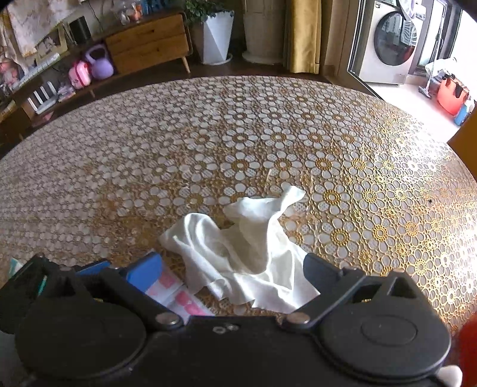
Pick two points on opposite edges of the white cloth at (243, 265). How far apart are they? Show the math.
True span ≈ 9.0 cm
Edge pixels: (229, 204), (254, 307)
Apparent span = √((254 - 229)² + (307 - 204)²) = 106 px
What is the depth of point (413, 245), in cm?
17.8
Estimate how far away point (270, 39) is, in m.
1.11
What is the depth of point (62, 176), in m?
0.27
